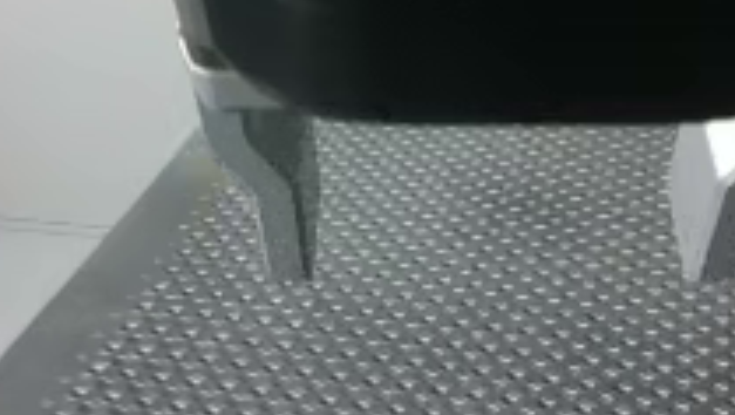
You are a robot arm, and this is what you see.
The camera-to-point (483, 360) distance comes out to 61.1cm.
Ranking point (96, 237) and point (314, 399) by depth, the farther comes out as point (96, 237).
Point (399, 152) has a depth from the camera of 82.1cm.
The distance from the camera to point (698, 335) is 61.8cm.
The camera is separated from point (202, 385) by 61.1cm.
